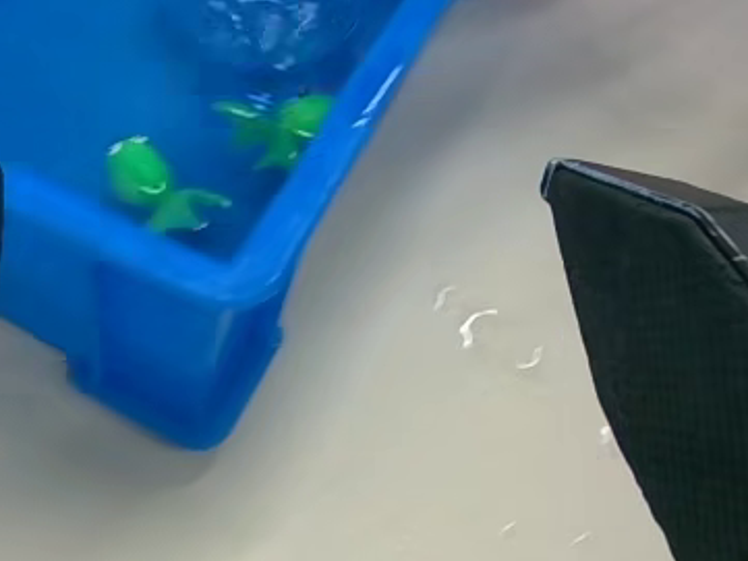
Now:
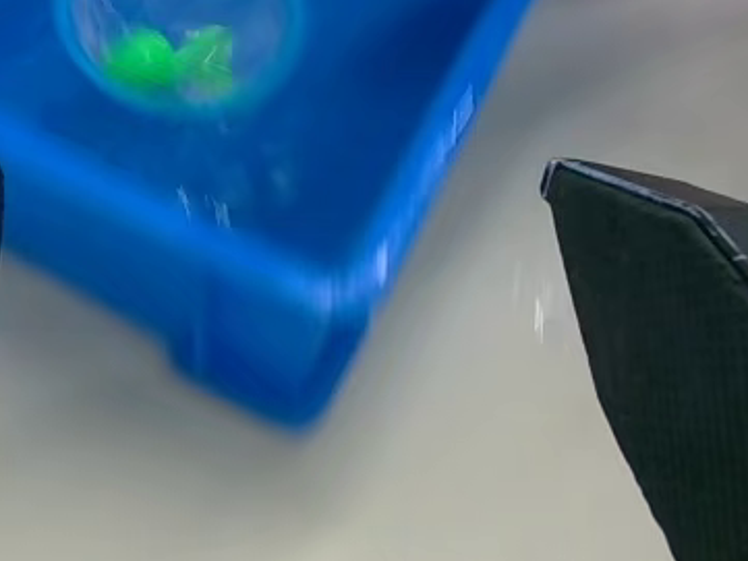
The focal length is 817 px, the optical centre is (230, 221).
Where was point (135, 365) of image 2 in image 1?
[31, 377]
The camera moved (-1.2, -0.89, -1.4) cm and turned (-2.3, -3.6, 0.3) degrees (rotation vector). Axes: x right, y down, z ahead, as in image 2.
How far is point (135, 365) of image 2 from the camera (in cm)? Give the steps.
In image 1: (31, 377)
Lens distortion: small
Corrected for the turn = (31, 377) rotated by (2.3, 3.6, -0.3) degrees = (87, 342)
Parallax in x = 87 - 135 = -48 px
Pixels from centre = 87 - 230 = -143 px
Depth = (focal length * move right - pixels from centre * move ahead) / parallax = (817 * (-1.2) - (-143) * (-1.4)) / (-48) = (-980.4 - 200.2) / (-48) = -1180.6 / (-48) = 24.6 cm
